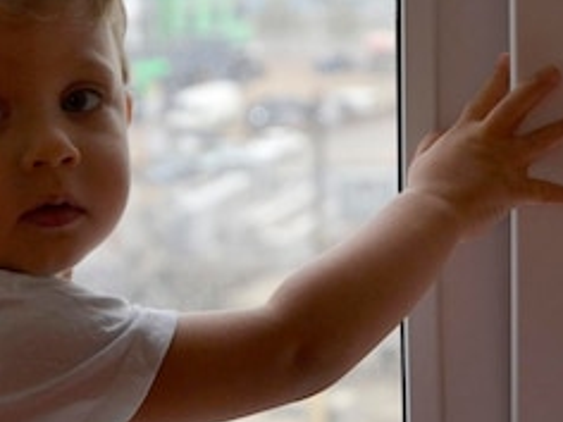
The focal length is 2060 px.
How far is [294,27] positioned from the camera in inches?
53.0

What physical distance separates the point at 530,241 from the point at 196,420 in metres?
0.26

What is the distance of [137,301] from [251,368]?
21 centimetres

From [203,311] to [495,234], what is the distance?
203 millimetres

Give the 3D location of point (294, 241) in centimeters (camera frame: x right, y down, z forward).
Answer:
(1, 2, 138)

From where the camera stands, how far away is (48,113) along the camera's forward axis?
118 cm

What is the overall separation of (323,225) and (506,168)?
15 centimetres

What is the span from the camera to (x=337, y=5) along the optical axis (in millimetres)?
1339

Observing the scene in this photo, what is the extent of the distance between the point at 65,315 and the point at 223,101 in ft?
0.82

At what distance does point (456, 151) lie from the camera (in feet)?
4.22

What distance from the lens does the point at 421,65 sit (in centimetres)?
132

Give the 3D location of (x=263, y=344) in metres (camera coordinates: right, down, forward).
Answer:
(-0.01, 0.08, 1.20)

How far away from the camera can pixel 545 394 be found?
1323 millimetres

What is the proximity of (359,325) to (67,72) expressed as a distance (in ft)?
0.74

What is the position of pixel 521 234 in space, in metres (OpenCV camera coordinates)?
(0.15, 0.02, 1.30)

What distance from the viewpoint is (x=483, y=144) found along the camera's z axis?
128cm

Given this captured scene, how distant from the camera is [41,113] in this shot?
118 centimetres

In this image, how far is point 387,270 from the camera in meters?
1.23
